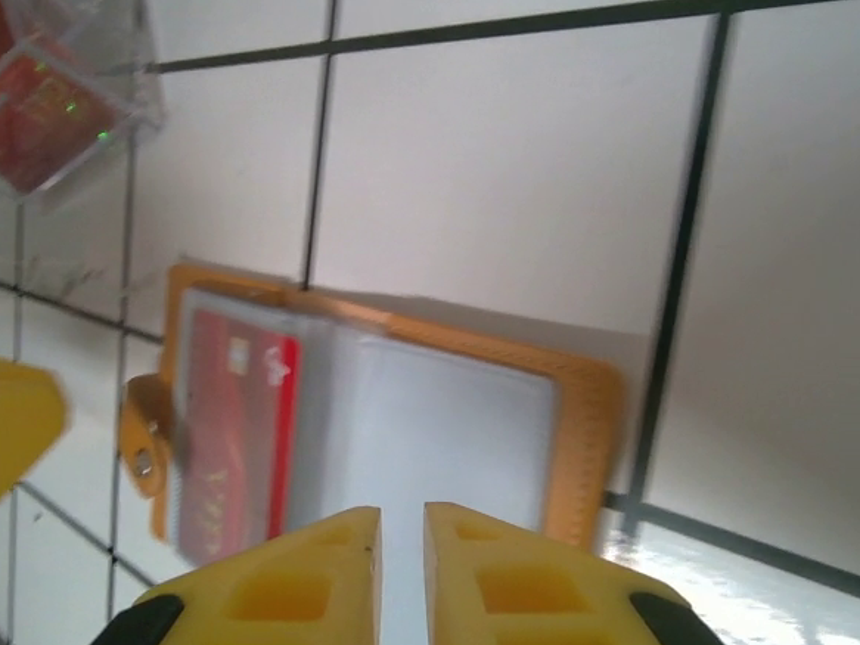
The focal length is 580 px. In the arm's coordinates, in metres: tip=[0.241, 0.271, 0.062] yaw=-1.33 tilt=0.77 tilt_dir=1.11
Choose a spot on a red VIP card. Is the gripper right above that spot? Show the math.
Red VIP card: at (235, 449)
Spot straight below the gripper: (518, 474)
Error right in the image ≈ -0.089 m
Error up in the image ≈ -0.004 m
Image right, in the arm's axes = (cos(yaw), sin(yaw)) = (cos(-1.33), sin(-1.33)) = (0.238, -0.971)
Image up, in the arm's axes = (-sin(yaw), cos(yaw)) = (0.971, 0.238)
Move = error right × image right + error up × image up = -0.089 × (0.238, -0.971) + (-0.004) × (0.971, 0.238) = (-0.025, 0.085) m
Goal = tip + move = (0.241, 0.271) + (-0.025, 0.085) = (0.216, 0.356) m
Length of the move = √((-0.025)² + 0.085²) = 0.089 m
Lined up (within 0.02 m)? 0.089 ≥ 0.02, so no
